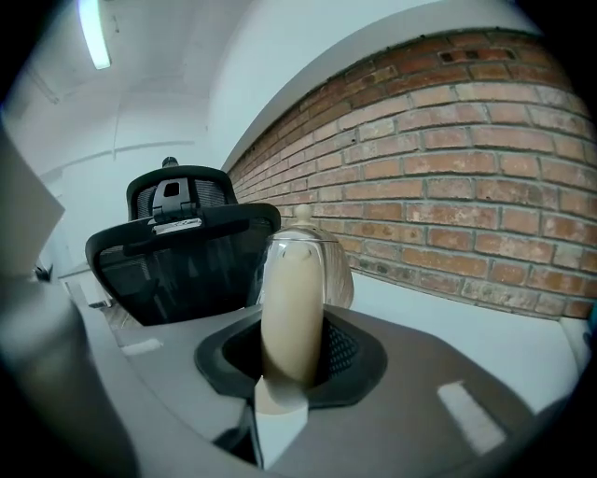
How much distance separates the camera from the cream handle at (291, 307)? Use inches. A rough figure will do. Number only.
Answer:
3
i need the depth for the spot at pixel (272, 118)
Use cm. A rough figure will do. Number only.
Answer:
57
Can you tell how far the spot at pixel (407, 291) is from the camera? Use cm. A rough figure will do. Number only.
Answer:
32
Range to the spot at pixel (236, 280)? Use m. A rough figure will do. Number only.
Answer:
0.39
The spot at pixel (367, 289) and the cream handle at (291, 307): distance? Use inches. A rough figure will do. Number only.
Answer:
15
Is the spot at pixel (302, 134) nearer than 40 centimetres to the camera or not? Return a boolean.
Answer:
false
